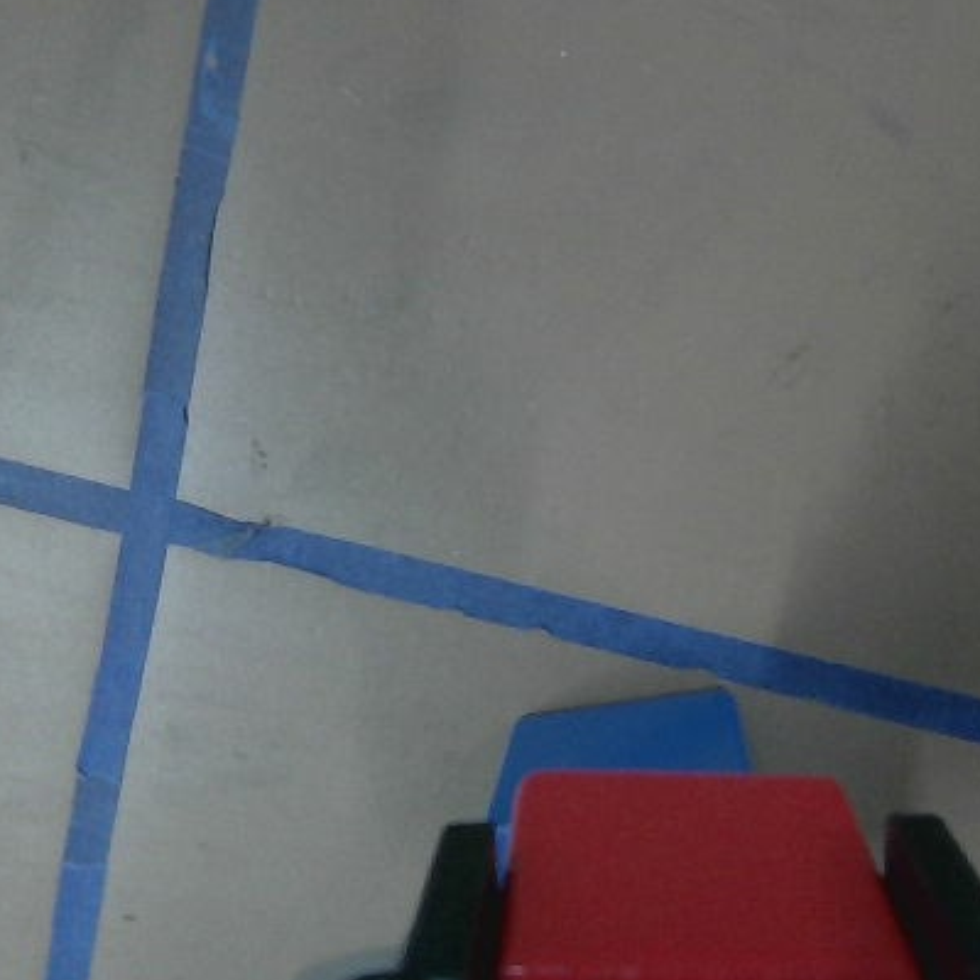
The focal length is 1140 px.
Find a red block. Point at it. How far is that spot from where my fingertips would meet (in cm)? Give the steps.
Where the fingertips would meet: at (689, 880), depth: about 16.0 cm
Red block: at (701, 917), depth: about 13.7 cm
Ahead = object depth - fingertip depth = 13.7 - 16.0 = -2.3 cm
Right of the fingertips: about 0.0 cm
Down from the fingertips: about -0.4 cm
Total distance = sqrt(ahead^2 + right^2 + down^2) = sqrt((-2.3)^2 + 0.0^2 + (-0.4)^2) = 2.3 cm
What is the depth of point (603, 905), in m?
0.139
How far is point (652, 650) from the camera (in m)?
0.244
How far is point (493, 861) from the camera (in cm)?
14.6
